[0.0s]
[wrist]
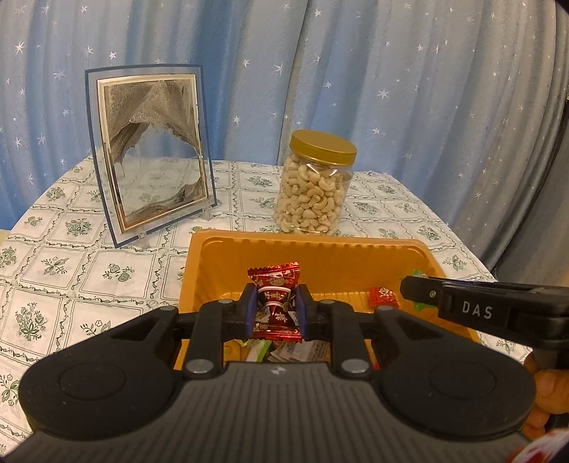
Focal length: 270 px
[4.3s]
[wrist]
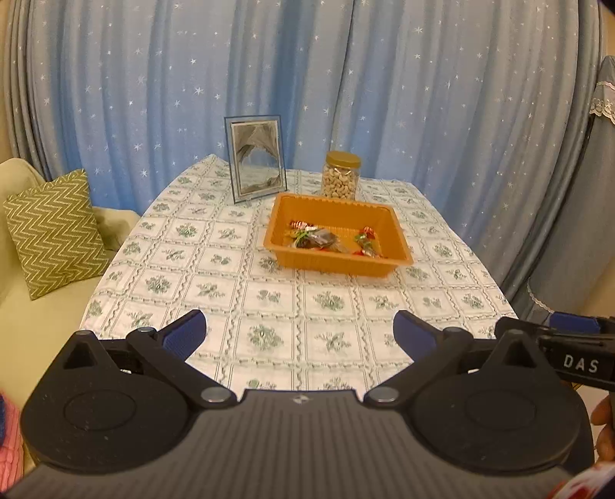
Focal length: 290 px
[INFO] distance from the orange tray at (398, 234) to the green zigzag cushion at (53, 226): 107.0 cm
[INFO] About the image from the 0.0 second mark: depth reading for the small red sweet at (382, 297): 28.2 cm
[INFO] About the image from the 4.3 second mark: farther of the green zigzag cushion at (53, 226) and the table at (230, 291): The green zigzag cushion
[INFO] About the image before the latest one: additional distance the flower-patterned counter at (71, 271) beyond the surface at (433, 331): 17.5 cm
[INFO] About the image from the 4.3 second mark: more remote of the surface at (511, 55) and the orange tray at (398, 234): The surface at (511, 55)
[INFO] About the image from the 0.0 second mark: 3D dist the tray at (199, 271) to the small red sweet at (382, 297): 20.3 cm
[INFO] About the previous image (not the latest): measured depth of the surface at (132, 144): 27.4 cm
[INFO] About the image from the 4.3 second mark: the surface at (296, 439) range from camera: 4.7 cm
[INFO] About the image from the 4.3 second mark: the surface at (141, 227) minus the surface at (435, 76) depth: -20.3 cm
